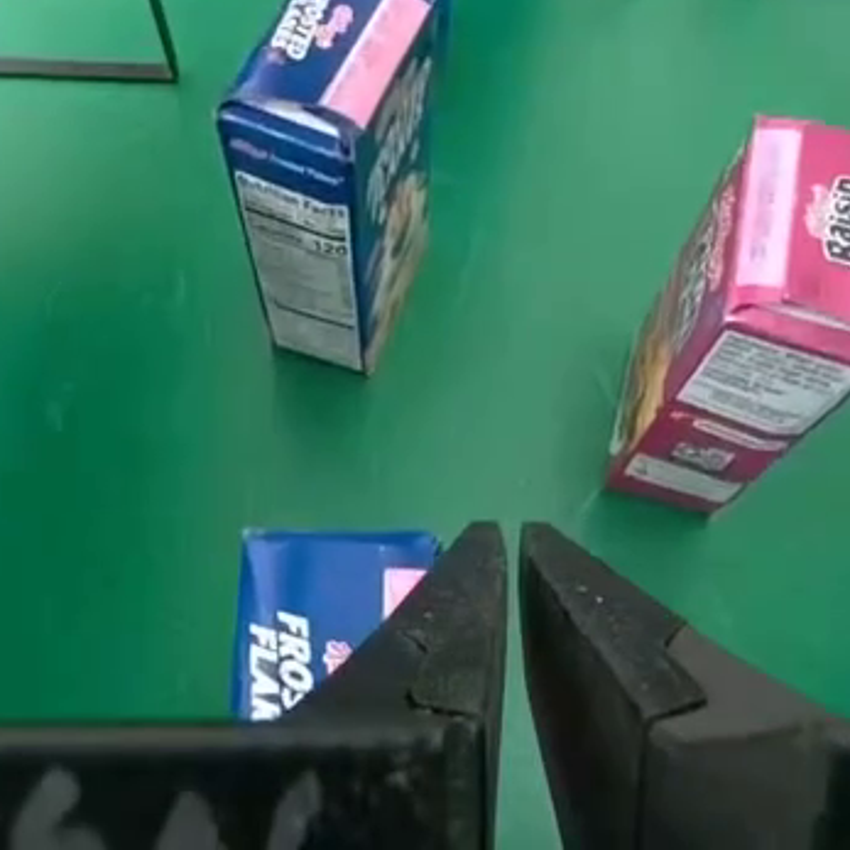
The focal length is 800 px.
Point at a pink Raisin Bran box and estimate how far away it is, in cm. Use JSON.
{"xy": [755, 312], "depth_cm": 18.8}
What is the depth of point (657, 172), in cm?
36.5
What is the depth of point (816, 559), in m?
0.286
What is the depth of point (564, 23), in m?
0.406
